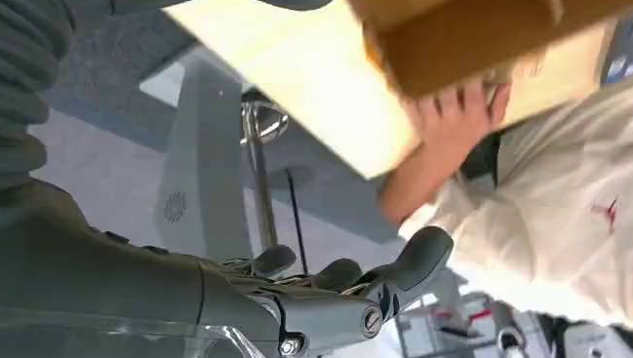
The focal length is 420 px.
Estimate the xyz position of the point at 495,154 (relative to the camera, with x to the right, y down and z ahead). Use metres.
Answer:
(0.342, -0.046, 0.792)

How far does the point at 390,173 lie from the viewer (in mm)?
693

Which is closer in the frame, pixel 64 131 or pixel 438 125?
pixel 438 125

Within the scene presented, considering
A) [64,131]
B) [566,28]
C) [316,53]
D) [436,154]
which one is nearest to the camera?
[566,28]

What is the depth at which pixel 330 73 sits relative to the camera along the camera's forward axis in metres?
0.434

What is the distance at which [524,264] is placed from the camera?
649mm

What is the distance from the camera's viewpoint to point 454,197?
2.281ft

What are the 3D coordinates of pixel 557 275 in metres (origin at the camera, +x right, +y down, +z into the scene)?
(0.371, 0.149, 0.636)

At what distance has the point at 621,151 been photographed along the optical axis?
0.678m

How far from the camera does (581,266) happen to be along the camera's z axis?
63.3 centimetres

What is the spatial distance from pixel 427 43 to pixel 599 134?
598mm

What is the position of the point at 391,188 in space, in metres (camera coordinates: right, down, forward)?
(0.124, 0.016, 0.692)

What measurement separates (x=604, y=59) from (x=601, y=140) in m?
0.257

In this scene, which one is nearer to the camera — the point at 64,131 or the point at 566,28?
the point at 566,28

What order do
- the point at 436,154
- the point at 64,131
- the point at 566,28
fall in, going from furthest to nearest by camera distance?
the point at 64,131 → the point at 436,154 → the point at 566,28

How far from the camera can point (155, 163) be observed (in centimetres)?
188.8

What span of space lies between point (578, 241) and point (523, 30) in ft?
1.759

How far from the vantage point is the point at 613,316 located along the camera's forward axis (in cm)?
63.2

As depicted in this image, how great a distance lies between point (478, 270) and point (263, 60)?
0.492 meters

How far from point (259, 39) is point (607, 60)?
41.1 centimetres

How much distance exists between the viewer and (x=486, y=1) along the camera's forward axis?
24.9 centimetres

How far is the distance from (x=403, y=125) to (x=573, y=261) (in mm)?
352

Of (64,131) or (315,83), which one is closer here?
(315,83)
